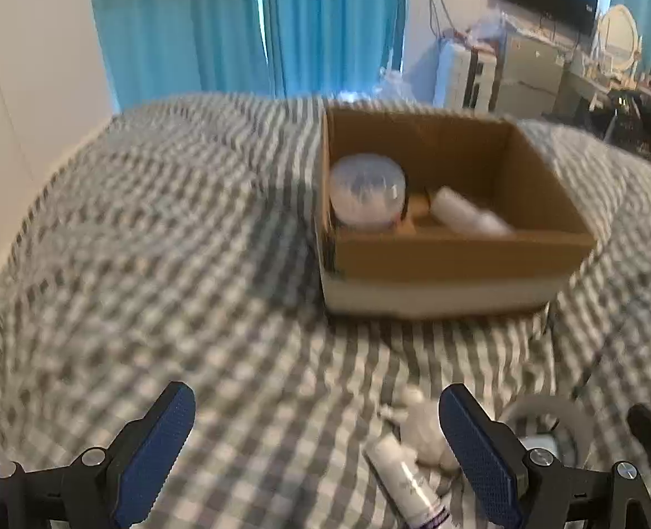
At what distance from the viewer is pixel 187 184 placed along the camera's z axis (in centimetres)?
34.1

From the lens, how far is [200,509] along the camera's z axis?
116 millimetres

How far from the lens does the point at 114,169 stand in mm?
335

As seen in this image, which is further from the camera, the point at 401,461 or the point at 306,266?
the point at 306,266

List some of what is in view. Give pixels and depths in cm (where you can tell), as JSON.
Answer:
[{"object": "white bottle", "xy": [470, 216], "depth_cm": 31.9}, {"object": "clear round tub", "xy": [368, 190]}, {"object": "white wads", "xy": [422, 427], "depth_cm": 19.6}, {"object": "checked bedspread", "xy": [174, 258], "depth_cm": 24.0}, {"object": "cardboard box", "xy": [447, 261], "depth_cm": 21.9}, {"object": "white tube", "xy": [422, 505], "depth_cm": 15.6}]

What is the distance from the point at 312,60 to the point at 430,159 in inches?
85.66

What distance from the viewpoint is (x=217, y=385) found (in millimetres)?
175

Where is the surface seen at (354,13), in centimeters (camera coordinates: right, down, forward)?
(20.1, -168.3, 183.2)

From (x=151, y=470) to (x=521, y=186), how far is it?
0.391m

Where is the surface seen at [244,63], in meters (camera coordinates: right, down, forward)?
(-0.453, -1.180, 1.712)

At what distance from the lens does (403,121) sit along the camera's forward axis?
0.335 m

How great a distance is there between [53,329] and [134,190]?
0.614ft

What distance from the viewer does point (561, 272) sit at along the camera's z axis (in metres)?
0.236

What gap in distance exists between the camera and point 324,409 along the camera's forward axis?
0.197m

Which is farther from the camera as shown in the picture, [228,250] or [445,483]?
[228,250]

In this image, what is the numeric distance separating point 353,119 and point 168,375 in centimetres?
29.1

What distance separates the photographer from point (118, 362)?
0.547 ft

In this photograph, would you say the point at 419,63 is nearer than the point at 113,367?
No
